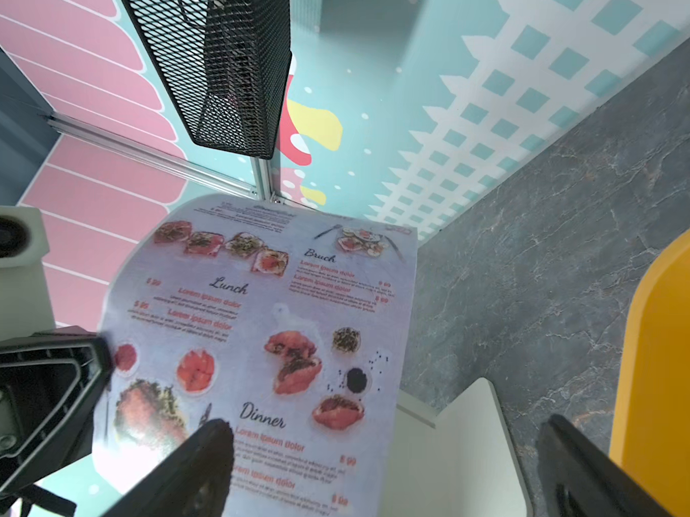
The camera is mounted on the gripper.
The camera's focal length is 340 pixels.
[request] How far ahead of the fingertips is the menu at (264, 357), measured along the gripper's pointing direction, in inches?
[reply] 1.6 in.
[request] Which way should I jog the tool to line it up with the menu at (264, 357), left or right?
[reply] Left.
